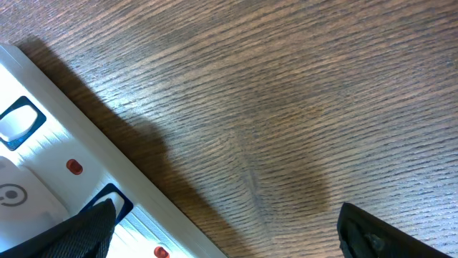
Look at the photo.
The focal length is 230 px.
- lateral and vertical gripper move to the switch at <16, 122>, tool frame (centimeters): left 9, then up 3
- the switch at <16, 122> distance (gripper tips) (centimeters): 10
